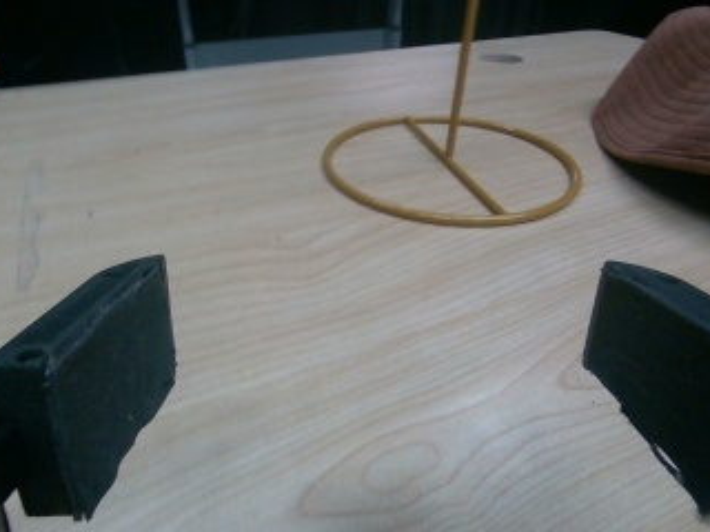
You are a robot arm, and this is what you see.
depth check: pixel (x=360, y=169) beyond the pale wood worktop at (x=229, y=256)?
Yes.
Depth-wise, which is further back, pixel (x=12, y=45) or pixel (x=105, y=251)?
pixel (x=12, y=45)
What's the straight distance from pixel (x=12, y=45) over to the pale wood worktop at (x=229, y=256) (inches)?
67.9
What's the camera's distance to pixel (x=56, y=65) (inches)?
59.8
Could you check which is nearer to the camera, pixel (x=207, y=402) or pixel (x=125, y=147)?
pixel (x=207, y=402)
